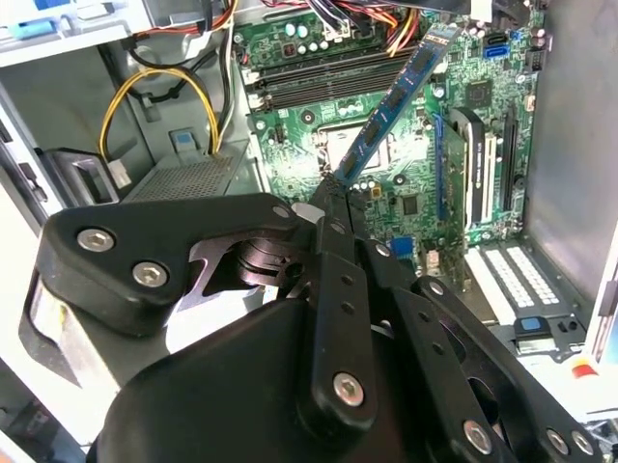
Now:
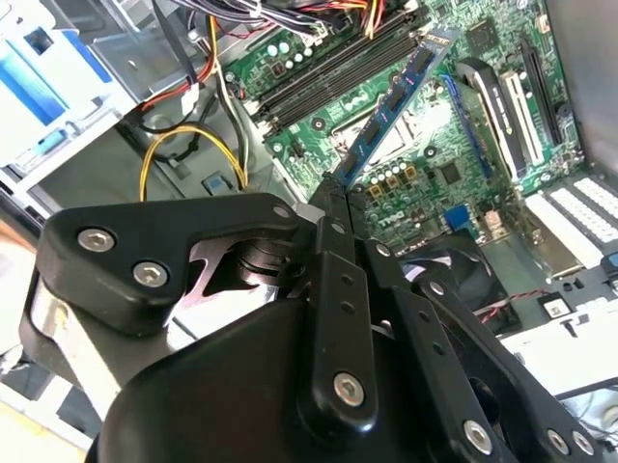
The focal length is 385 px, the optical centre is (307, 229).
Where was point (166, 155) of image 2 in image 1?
[141, 92]
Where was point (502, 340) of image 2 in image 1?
hidden
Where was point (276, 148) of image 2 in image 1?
[259, 125]
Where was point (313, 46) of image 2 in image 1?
[331, 42]
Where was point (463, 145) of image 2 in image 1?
[429, 183]
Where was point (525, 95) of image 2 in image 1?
[496, 158]
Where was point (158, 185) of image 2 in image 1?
[123, 120]
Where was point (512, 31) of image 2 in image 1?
[504, 99]
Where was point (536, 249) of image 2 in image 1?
[462, 296]
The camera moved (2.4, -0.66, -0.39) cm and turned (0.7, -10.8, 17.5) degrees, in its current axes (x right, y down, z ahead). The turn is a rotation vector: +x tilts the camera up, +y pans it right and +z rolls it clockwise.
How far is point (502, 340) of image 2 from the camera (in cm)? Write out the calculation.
In image 1: hidden, so can't triangulate
Estimated depth ≈ 25.8 cm
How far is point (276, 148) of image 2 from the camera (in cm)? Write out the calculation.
In image 1: (259, 125)
Lens distortion: small
With the camera's turn undone = (259, 125) rotated by (-0.7, 10.8, -17.5) degrees = (303, 139)
Parallax in x = 303 - 276 = 27 px
Pixels from centre = 303 - 307 = -4 px
Depth = (focal length · move right - pixels from centre · move ahead) / parallax = (385 · 2.4 - (-4) · (-0.39)) / 27 = (924 - 1.56) / 27 = 922.44 / 27 = 34.2 cm
